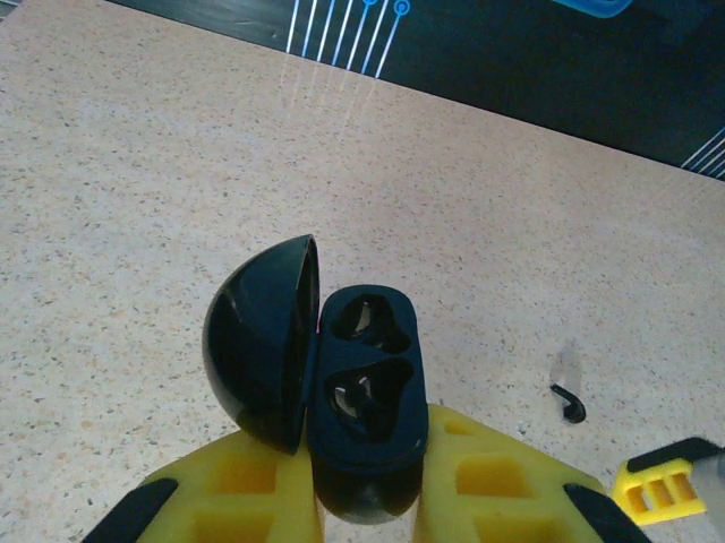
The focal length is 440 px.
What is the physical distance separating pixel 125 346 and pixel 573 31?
0.564 metres

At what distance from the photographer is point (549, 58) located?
1.750ft

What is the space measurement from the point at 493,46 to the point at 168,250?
0.440 meters

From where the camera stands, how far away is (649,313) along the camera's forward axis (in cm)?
44.2

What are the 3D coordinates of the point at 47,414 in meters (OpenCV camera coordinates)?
(-0.170, 0.077, 0.235)

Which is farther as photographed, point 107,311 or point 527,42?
point 527,42

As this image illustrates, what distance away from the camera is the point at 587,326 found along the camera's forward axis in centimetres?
40.4

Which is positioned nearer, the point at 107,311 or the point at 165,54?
the point at 107,311

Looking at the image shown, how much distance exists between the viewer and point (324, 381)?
0.077 m

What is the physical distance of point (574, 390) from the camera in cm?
35.5

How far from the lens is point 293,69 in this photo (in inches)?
19.65

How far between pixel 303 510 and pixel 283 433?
0.037 ft

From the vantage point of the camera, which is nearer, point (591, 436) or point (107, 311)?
point (107, 311)

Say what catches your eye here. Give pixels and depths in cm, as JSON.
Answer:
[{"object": "black charging case", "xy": [368, 390], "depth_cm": 8.1}]

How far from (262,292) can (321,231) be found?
0.300 meters

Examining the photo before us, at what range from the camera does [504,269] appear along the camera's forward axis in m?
0.412

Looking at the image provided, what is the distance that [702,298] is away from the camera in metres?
0.488

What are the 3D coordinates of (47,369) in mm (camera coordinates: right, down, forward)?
(-179, 56, 247)
